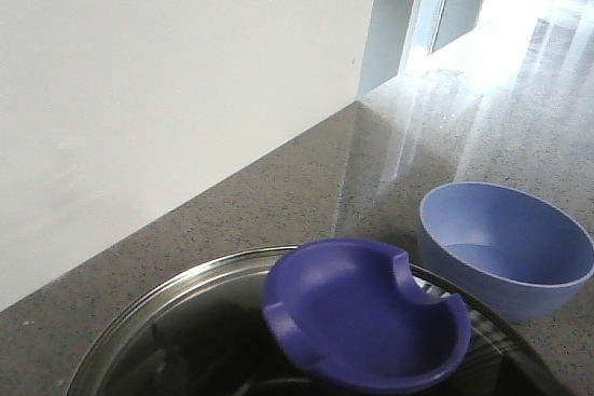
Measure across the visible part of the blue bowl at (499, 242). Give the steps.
True span ~ 15.0 cm
Edges: (426, 196), (576, 291)
Apparent span = sqrt((576 - 426)**2 + (291 - 196)**2) = 178 px
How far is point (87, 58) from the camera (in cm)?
34.7
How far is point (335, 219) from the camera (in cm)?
52.9
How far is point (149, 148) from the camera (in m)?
0.43
